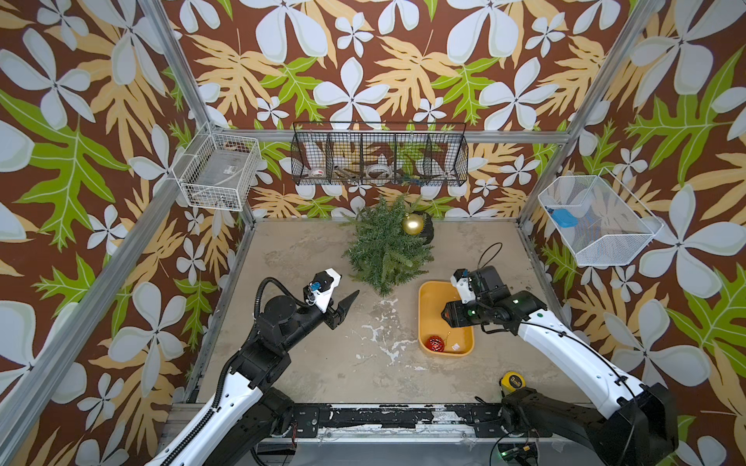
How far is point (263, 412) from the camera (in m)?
0.632
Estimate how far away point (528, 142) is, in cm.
98.6
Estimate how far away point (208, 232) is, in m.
0.965
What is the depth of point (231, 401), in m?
0.475
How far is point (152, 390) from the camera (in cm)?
70.6
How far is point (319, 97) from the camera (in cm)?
86.5
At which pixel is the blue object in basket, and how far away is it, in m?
(562, 216), 0.877 m
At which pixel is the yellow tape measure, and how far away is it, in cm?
(510, 381), 80.2 cm
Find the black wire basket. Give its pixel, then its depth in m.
(416, 154), 0.991 m
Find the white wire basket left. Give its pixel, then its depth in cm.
(217, 171), 87.0 cm
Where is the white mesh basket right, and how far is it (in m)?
(613, 229), 0.792 m
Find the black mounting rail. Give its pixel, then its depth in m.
(476, 419), 0.757 m
